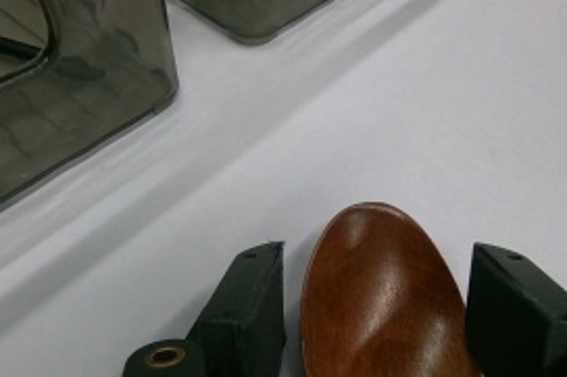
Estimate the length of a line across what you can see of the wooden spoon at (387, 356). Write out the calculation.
True size ≈ 3.3 cm
Endpoints: (307, 375), (463, 339)
Size in pixels = √((463 - 307)² + (375 - 339)²) = 160 px
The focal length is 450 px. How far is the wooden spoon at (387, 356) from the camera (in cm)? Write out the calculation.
Depth = focal length × true size / size in pixels = 450 × 3.3 / 160 = 9.3 cm
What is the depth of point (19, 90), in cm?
10.5
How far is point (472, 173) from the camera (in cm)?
15.2
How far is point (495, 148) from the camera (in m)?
0.160
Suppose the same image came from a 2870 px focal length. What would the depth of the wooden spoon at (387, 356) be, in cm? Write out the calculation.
Depth = focal length × true size / size in pixels = 2870 × 3.3 / 160 = 59.2 cm
